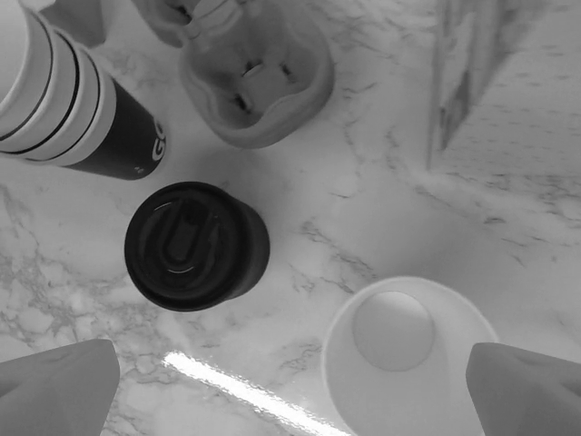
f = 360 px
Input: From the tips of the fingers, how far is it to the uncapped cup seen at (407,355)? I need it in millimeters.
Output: 213 mm
